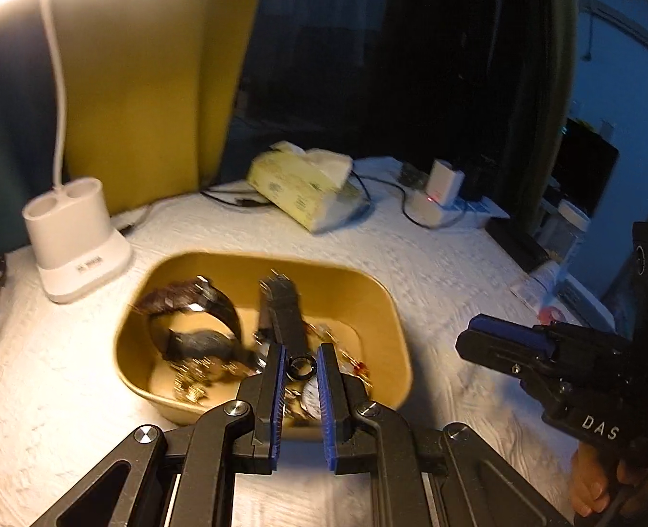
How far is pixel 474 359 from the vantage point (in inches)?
5.62

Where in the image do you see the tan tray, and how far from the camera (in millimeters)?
(380, 296), 199 millimeters

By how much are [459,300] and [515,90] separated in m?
0.831

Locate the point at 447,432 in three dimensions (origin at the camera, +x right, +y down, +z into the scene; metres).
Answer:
(0.036, 0.047, 0.069)

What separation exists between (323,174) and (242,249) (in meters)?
0.126

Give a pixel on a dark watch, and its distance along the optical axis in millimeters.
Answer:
(193, 306), 140 millimeters

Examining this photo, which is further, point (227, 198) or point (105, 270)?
point (227, 198)

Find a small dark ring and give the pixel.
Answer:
(302, 368)

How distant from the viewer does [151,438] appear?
0.195 feet

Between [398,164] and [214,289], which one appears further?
[398,164]

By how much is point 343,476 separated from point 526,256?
1.265ft

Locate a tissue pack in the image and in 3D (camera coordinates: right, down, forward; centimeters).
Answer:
(308, 188), at (-1.6, -8.1, 31.3)

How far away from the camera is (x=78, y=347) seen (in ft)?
0.529

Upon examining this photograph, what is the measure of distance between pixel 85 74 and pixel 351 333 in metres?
0.353

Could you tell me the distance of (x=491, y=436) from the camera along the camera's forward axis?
0.173 metres

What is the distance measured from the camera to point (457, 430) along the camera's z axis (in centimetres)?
6.8

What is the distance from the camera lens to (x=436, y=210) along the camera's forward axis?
1.320 feet

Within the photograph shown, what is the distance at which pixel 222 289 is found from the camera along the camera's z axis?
21.5 cm

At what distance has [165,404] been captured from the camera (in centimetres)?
11.1

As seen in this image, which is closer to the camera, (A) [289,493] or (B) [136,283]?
(A) [289,493]

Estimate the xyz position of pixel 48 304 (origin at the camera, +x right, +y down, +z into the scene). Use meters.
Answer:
(-0.247, 0.035, 0.178)

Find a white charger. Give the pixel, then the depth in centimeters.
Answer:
(440, 190), 40.2 centimeters

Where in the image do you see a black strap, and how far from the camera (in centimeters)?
[284,314], 14.7 centimeters
